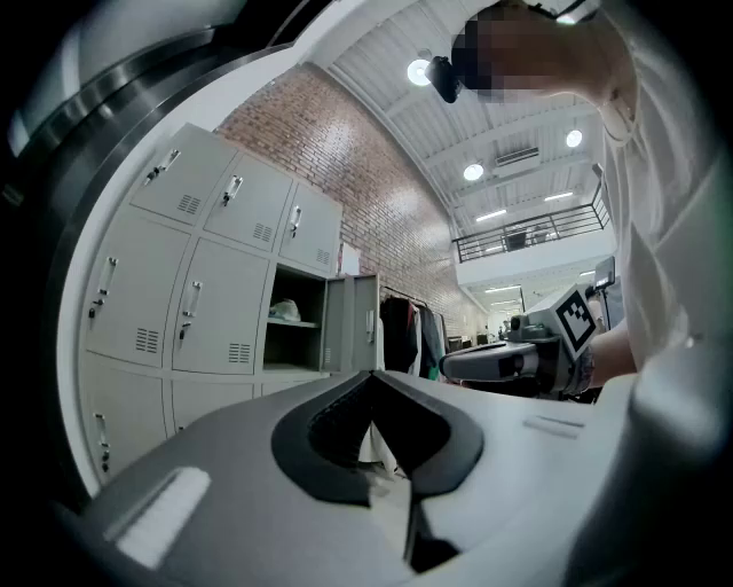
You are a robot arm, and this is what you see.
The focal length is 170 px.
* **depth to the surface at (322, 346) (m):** 0.72
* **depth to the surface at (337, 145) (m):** 1.61
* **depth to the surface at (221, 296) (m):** 0.46
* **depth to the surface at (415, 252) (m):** 2.67
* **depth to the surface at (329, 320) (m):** 0.75
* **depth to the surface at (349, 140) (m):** 1.80
